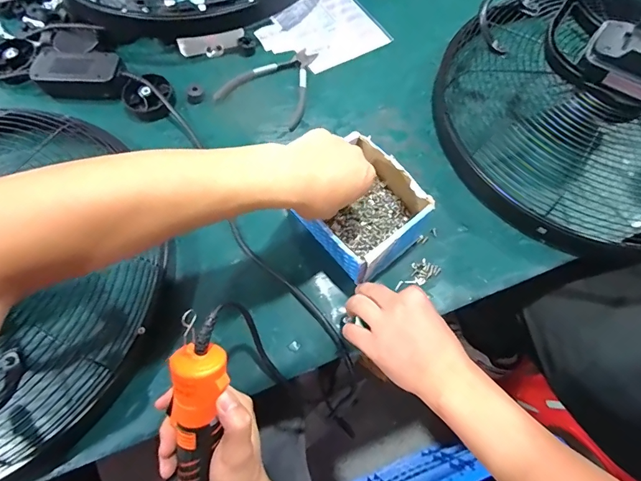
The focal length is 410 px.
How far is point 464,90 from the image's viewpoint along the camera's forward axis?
588 mm

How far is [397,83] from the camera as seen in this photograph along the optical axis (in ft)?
1.96

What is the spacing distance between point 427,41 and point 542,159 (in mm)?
261

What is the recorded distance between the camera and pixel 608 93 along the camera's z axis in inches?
19.23

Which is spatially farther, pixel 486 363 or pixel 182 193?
pixel 486 363

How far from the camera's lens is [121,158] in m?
0.28

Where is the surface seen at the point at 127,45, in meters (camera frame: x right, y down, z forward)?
(-0.292, -0.296, 0.614)

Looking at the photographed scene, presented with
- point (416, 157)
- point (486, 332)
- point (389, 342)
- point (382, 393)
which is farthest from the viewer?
point (382, 393)

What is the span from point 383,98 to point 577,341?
1.381 feet

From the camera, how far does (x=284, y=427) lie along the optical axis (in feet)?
1.77

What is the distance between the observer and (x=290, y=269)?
0.47m

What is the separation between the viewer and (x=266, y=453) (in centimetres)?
51.6

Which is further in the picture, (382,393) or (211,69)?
(382,393)

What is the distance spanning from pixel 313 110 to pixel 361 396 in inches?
30.28

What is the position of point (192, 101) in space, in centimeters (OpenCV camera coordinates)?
(-18.0, -19.6, 56.9)

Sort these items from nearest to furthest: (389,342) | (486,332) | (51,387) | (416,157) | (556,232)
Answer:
(389,342), (51,387), (556,232), (416,157), (486,332)

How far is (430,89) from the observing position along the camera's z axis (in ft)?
1.94

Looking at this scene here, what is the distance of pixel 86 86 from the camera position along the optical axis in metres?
0.56

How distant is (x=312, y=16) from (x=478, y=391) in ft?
1.92

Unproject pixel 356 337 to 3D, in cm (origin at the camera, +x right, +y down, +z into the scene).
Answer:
(3.4, 9.1, 38.0)

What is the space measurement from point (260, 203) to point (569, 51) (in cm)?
51.0

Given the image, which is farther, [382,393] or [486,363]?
[382,393]

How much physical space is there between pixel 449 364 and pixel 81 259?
300 millimetres
